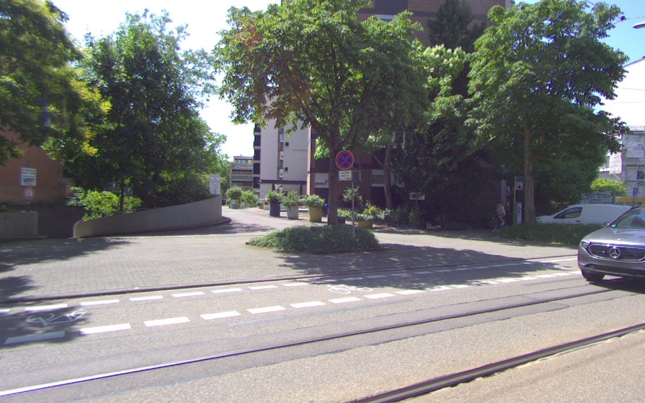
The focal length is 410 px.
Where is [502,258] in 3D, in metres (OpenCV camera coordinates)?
(5.31, 1.62, 12.10)

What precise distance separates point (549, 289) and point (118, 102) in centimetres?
2037

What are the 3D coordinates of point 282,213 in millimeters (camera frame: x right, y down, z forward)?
(-3111, 925, 31344)

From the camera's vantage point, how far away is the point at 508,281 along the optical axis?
8.17 metres

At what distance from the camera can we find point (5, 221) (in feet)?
43.1

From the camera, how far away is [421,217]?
24.2 metres

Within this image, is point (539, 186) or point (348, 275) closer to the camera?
point (348, 275)

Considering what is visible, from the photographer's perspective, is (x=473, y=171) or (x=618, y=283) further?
(x=473, y=171)

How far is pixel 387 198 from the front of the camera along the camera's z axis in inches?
1058

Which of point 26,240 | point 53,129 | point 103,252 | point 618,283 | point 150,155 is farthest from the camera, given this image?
point 150,155

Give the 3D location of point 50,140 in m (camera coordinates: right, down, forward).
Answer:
(-11.45, -2.46, 17.01)

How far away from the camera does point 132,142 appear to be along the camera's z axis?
2096cm

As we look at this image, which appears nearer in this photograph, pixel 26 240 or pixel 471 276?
pixel 471 276

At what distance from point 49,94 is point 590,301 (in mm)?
18062

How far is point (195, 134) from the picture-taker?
24.6 metres

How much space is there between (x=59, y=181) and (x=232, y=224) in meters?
23.0

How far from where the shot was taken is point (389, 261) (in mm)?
10687

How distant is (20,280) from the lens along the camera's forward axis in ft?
23.8

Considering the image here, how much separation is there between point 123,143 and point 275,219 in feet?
31.8

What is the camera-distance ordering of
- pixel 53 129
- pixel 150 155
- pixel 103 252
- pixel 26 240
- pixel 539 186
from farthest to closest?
1. pixel 539 186
2. pixel 150 155
3. pixel 53 129
4. pixel 26 240
5. pixel 103 252

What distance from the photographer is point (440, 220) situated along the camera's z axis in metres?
23.5

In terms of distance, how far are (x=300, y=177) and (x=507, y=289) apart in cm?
3638

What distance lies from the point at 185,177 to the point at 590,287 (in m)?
22.5
